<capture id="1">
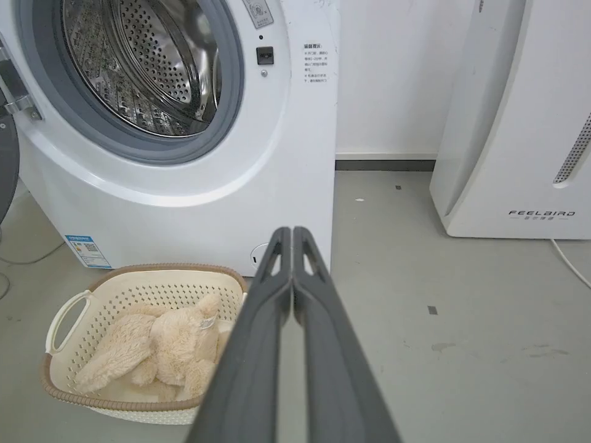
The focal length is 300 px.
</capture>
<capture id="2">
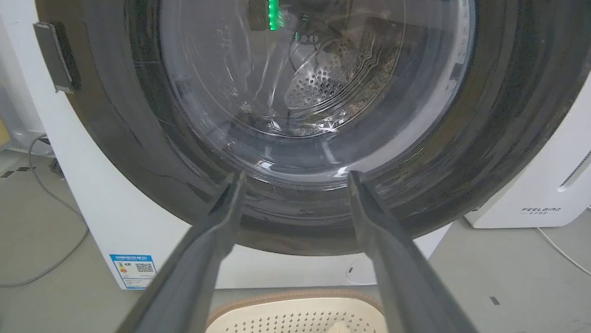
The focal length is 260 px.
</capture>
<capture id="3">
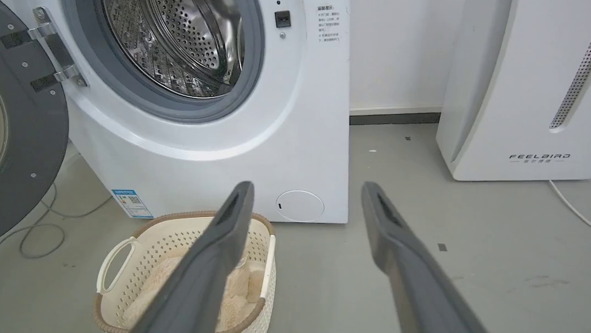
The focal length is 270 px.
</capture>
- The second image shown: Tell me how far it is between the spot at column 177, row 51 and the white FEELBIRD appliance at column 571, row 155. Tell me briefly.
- Looks like 0.87 metres.
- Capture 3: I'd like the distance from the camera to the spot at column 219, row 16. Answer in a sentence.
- It's about 0.75 metres away.
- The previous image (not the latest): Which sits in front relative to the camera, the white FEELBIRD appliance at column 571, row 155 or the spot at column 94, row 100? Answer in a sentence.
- The spot at column 94, row 100 is in front.
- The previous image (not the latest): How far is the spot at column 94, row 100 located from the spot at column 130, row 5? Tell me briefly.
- ~0.10 metres
